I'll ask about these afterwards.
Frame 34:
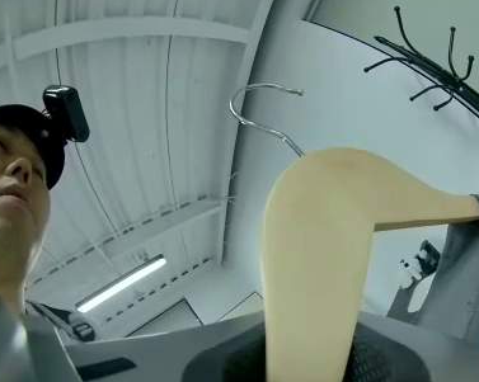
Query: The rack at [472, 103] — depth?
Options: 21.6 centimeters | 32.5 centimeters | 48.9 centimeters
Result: 32.5 centimeters
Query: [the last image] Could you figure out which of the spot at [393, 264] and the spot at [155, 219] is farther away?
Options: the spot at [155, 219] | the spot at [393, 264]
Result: the spot at [155, 219]
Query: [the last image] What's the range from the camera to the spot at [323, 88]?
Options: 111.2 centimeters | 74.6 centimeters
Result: 111.2 centimeters
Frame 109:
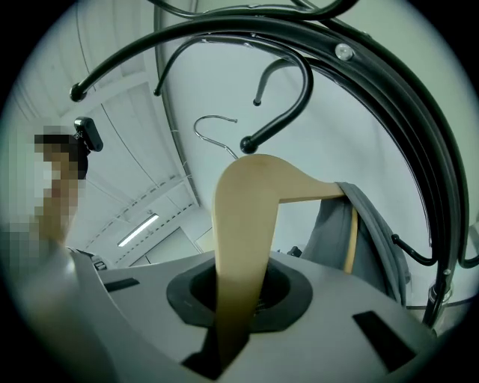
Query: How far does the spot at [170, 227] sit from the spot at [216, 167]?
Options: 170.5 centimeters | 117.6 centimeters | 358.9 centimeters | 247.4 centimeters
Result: 358.9 centimeters
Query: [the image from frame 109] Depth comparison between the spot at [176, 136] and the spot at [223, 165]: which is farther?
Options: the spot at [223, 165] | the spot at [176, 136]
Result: the spot at [176, 136]
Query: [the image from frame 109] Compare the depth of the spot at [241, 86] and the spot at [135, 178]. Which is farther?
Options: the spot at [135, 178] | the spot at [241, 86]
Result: the spot at [135, 178]
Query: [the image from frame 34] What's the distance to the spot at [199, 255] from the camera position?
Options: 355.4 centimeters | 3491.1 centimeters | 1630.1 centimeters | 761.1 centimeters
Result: 355.4 centimeters
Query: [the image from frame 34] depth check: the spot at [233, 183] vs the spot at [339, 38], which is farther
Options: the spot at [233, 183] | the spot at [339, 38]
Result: the spot at [233, 183]
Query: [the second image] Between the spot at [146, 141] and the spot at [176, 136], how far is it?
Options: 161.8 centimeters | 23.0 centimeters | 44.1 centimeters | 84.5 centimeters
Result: 44.1 centimeters
